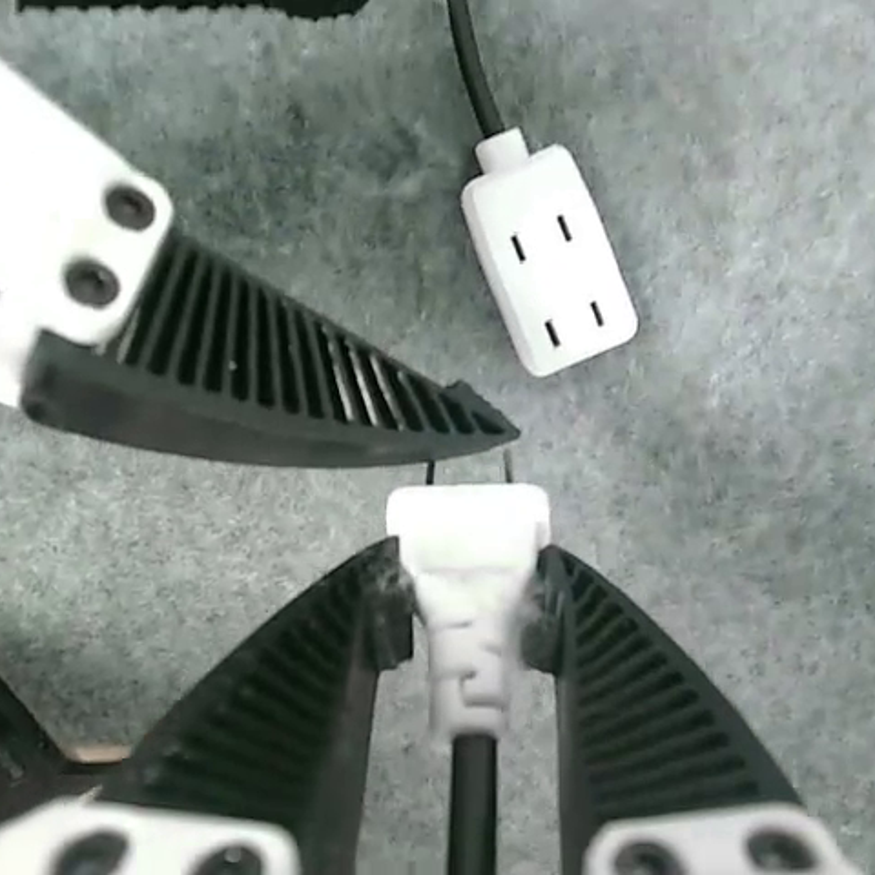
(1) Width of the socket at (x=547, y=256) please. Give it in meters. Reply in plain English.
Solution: For the socket at (x=547, y=256), the width is 0.030 m.
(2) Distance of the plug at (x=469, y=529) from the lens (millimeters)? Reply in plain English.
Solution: The distance from the camera to the plug at (x=469, y=529) is 124 mm.
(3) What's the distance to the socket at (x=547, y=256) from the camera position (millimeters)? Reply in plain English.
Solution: Seen from the camera, the socket at (x=547, y=256) lies at a depth of 196 mm.
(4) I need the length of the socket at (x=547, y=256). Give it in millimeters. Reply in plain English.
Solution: A ruler laid along the socket at (x=547, y=256) would read about 57 mm.
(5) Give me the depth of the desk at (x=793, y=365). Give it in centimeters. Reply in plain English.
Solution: The distance from the camera to the desk at (x=793, y=365) is 22.7 cm.
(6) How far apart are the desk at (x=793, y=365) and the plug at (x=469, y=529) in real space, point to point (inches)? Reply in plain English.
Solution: The Euclidean distance from the desk at (x=793, y=365) to the plug at (x=469, y=529) measures 5.4 in.
